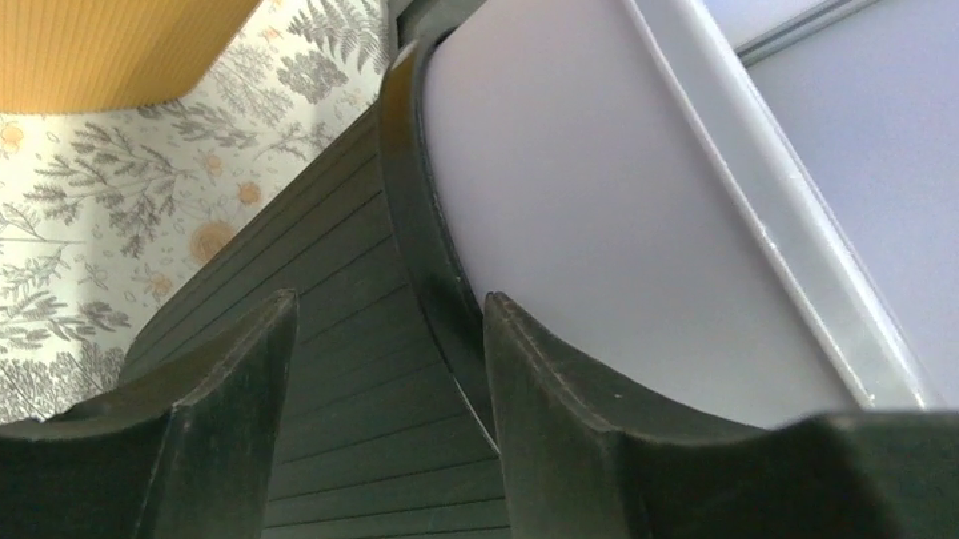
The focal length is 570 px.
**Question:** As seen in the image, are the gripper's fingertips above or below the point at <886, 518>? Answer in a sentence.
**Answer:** In the image, the gripper's fingertips are above the point at <886, 518>.

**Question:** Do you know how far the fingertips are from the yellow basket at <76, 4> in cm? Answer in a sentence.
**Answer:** Distance is 25.6 cm.

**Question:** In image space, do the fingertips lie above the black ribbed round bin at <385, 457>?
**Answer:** Yes.

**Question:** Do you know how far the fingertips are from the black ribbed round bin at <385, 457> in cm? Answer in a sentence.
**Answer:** Distance is 6.2 cm.

